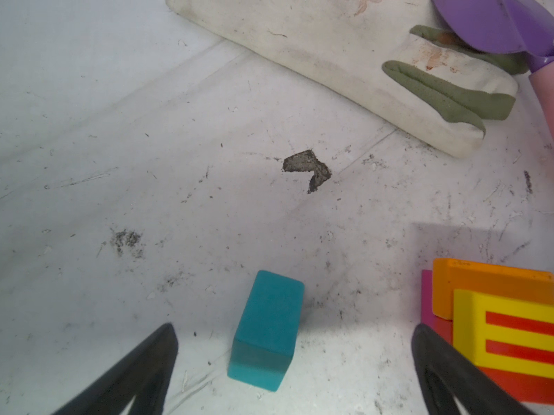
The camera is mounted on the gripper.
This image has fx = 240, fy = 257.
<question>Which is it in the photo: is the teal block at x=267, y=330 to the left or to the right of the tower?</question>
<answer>left</answer>
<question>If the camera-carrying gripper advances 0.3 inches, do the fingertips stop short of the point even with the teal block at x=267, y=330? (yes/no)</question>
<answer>yes</answer>
